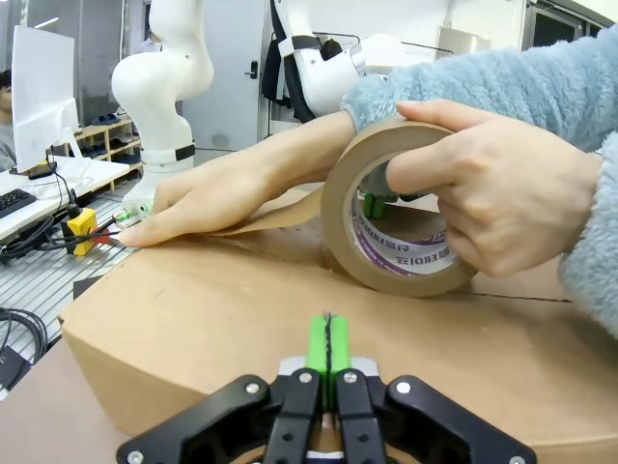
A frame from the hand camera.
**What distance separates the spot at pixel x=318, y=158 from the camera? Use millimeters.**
Approximately 242 millimeters.

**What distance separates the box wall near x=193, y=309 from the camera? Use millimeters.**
Approximately 182 millimeters.

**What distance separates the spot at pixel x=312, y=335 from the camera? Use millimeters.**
Approximately 135 millimeters.

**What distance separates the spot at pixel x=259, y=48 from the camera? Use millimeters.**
Approximately 3337 millimeters.

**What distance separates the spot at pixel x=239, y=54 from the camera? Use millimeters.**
Approximately 3388 millimeters.

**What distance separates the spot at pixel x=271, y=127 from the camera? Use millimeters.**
Approximately 4097 millimeters.

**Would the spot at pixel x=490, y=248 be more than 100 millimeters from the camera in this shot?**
Yes.

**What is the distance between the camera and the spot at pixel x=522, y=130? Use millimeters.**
Approximately 149 millimeters.

